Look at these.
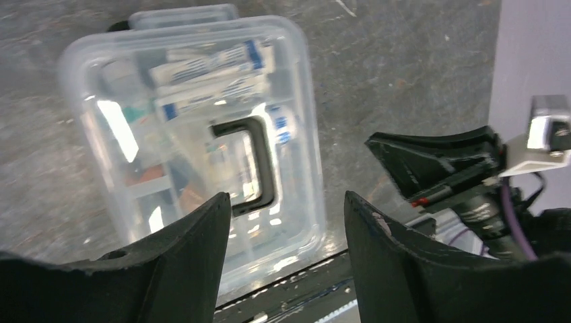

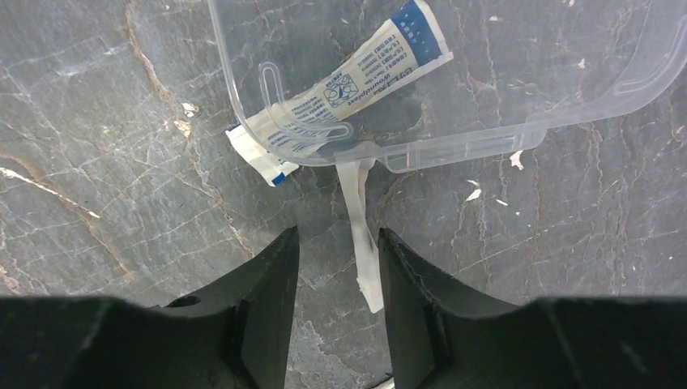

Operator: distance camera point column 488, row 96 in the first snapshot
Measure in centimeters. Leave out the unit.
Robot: 58.6
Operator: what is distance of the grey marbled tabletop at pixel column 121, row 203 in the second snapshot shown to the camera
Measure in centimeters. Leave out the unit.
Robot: 13.2
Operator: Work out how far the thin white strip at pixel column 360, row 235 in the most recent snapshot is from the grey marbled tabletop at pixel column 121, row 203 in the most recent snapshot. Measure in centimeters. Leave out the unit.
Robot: 9.8
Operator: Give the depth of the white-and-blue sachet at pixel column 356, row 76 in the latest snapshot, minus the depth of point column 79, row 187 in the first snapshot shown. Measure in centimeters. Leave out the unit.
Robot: -17.9
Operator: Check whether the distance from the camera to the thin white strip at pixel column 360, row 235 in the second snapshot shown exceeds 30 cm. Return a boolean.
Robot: false
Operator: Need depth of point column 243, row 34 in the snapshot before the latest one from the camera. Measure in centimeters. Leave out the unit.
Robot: 21.8
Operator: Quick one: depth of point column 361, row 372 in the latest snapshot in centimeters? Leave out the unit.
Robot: 20.9
